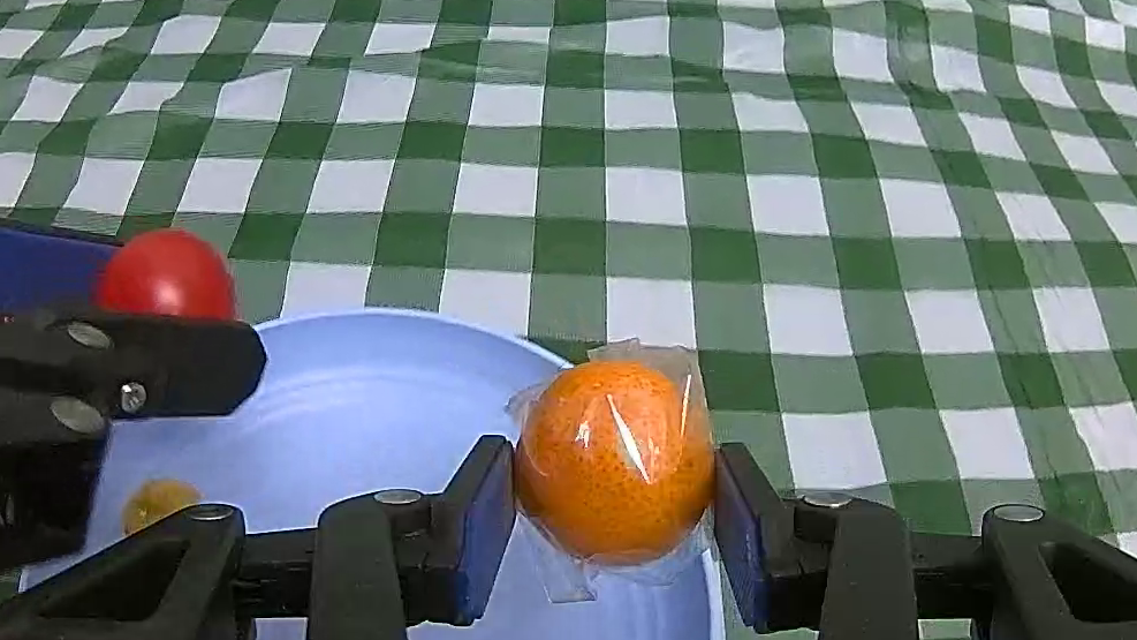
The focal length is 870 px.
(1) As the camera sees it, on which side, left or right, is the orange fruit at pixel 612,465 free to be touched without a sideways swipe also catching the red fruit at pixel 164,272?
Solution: right
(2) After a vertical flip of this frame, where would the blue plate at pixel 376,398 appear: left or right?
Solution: left
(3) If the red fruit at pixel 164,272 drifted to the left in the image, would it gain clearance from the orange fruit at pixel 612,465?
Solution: yes
